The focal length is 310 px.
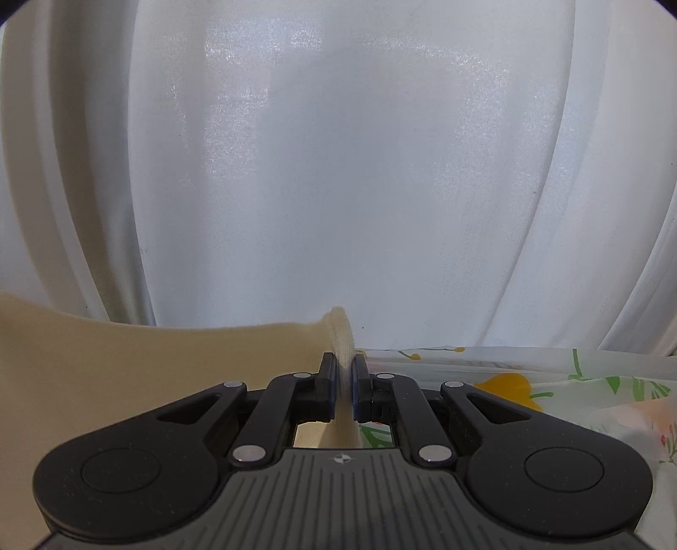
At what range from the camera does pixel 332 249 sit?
246mm

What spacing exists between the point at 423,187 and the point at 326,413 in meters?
0.18

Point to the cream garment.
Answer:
(126, 372)

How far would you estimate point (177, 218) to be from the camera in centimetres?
21.9

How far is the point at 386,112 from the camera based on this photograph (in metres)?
0.18

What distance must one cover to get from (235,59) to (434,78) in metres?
0.13

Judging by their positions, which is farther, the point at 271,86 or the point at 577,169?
the point at 577,169

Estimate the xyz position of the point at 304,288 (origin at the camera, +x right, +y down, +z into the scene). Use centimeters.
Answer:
(-3.2, 0.3, 26.9)

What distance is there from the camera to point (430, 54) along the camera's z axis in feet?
0.51

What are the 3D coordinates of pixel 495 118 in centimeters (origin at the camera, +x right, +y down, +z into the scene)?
(10.6, -11.6, 17.8)

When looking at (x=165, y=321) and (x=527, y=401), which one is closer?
(x=527, y=401)

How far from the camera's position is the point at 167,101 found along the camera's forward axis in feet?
0.54

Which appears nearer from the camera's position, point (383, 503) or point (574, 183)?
point (383, 503)

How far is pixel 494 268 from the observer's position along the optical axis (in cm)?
25.3

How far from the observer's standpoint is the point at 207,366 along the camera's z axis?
6.24 inches

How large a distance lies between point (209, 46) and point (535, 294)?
0.34 m

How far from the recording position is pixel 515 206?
21.7cm

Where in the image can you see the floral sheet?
(571, 389)

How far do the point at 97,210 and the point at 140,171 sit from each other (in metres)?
0.07
